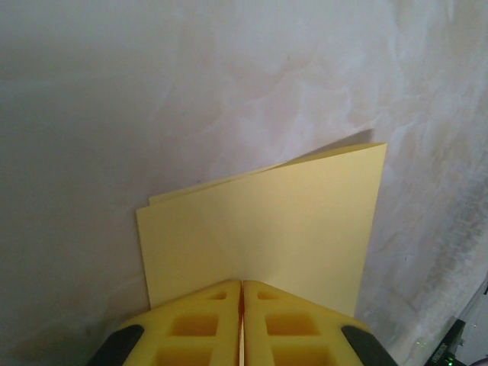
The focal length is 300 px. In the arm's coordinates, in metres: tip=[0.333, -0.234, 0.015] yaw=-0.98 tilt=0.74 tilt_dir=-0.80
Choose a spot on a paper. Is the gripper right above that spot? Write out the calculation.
Paper: at (281, 229)
Spot straight below the gripper: (239, 293)
Gap right in the picture ≈ 0.015 m
Gap up in the picture ≈ 0.017 m
Picture right, in the arm's axes = (cos(yaw), sin(yaw)) = (cos(-0.98), sin(-0.98)) = (0.557, -0.830)
Picture up, in the arm's axes = (-sin(yaw), cos(yaw)) = (0.830, 0.557)
Move = gap right × picture right + gap up × picture up = 0.015 × (0.557, -0.830) + 0.017 × (0.830, 0.557) = (0.022, -0.003) m
Goal = tip + move = (0.333, -0.234) + (0.022, -0.003) = (0.355, -0.237) m
Length of the move = √(0.022² + (-0.003)²) = 0.022 m
Lined up (within 0.02 m)? 0.022 ≥ 0.02, so no
